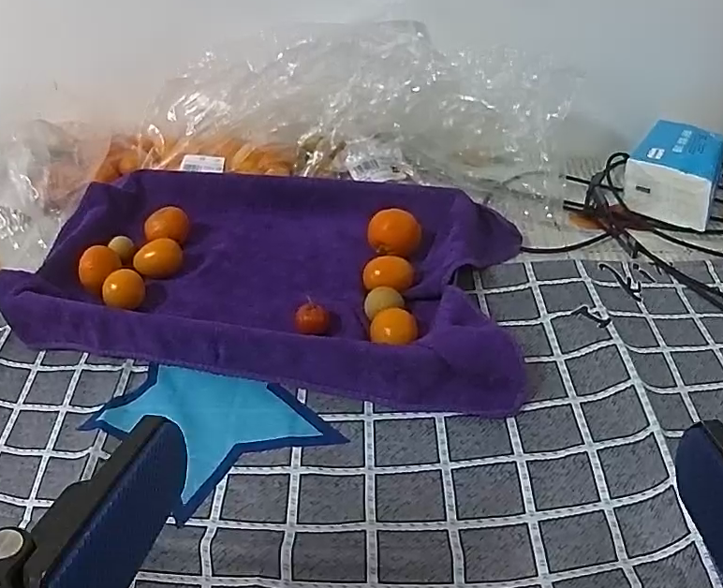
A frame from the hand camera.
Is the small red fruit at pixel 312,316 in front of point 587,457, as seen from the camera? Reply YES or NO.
NO
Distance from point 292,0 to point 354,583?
55.2 centimeters
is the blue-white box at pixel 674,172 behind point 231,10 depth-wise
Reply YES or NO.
NO
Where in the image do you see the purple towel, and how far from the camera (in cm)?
253,264, 46.9 centimeters
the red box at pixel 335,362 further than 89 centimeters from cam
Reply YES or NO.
red box not visible
